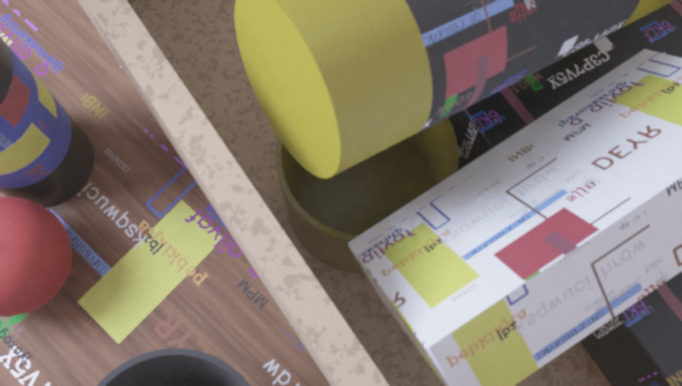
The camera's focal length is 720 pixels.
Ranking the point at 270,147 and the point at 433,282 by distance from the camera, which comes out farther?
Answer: The point at 270,147, it's more distant.
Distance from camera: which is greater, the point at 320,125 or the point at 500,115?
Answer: The point at 500,115 is farther.
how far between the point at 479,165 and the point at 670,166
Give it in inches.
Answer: approx 3.4 inches
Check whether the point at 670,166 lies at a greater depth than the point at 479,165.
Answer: no
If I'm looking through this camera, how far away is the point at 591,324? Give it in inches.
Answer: The point at 591,324 sits about 10.5 inches away.
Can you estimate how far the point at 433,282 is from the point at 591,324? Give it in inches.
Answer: Best guess: 2.4 inches.
